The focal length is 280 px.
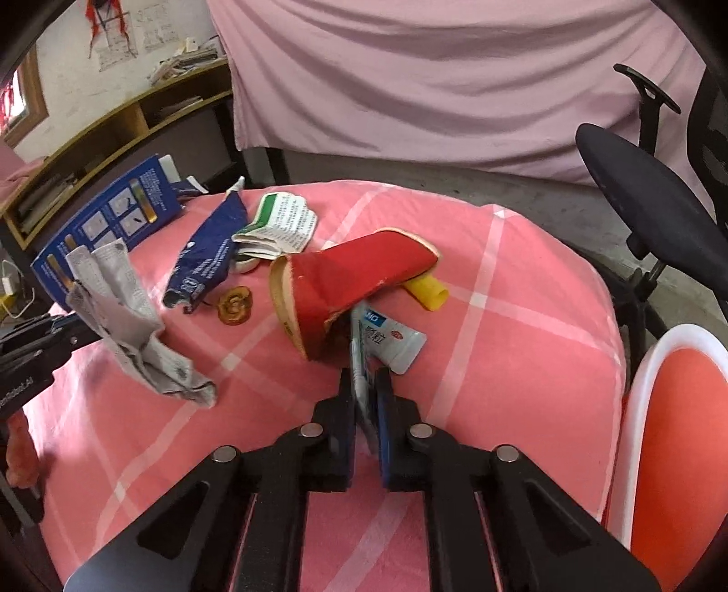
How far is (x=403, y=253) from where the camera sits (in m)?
0.14

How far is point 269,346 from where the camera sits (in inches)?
5.67

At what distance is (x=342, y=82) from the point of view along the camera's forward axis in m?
0.70

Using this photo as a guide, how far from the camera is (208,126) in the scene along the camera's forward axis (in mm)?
1022

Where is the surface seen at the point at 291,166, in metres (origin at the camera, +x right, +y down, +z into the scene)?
(-0.335, -0.664, 1.204)

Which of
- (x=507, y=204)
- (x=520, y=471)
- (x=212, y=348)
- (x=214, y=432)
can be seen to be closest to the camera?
(x=520, y=471)

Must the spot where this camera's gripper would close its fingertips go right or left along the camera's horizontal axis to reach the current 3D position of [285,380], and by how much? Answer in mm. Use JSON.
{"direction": "left", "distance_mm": 38}

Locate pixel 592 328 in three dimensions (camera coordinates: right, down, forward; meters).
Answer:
(0.145, 0.015, 0.130)

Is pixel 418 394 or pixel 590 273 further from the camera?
pixel 590 273

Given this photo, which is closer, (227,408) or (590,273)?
(227,408)

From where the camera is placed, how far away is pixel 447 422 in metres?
0.11

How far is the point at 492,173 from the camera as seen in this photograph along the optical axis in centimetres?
83.5

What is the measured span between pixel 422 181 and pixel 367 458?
1.08 meters

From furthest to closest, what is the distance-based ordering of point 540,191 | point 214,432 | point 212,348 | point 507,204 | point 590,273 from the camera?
point 507,204 > point 540,191 > point 590,273 > point 212,348 > point 214,432

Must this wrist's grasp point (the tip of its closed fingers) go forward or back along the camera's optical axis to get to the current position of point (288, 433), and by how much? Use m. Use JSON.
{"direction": "back", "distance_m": 0.054}

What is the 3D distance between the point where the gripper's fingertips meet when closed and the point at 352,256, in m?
0.06

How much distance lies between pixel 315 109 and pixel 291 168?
44.3cm

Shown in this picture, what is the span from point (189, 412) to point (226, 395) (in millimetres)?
23

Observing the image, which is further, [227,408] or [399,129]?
[399,129]

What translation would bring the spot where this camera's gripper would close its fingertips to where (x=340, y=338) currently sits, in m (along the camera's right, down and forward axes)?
(-0.012, -0.019, 0.013)

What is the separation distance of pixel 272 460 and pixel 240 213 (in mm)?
189

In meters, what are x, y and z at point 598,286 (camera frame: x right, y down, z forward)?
(0.186, -0.014, 0.160)

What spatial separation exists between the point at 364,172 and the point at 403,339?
3.633 feet

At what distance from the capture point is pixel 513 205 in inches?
34.50

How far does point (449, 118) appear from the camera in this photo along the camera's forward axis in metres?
0.68

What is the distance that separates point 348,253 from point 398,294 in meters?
0.04

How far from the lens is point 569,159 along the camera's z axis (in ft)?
1.88
